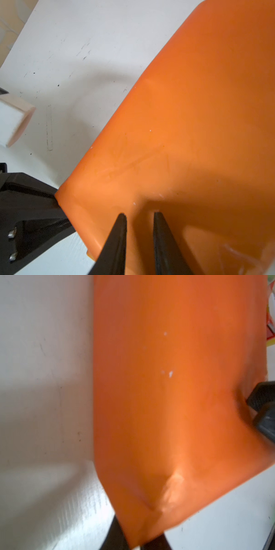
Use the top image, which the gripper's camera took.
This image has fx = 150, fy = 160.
Under 0.03 m from my fingertips to the paper seen at (224, 119)?
Answer:
No
